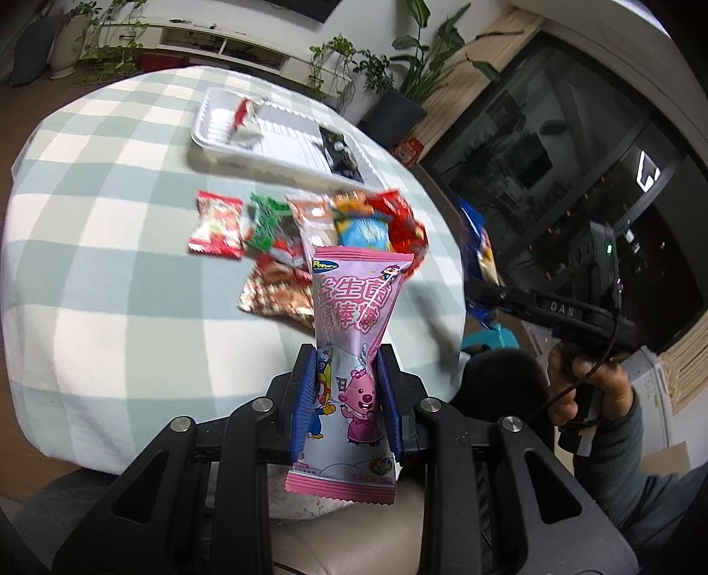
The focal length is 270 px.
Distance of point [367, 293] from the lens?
Somewhere near 11.3 cm.
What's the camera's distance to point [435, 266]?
The camera is 38.8 cm from point [435, 266].
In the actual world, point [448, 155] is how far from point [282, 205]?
It comes to 300.6 cm.
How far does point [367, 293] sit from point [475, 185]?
About 302.4 cm.
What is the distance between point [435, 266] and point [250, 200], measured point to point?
Straight line: 27.1 cm.
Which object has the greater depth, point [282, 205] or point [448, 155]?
Point [448, 155] is further away.
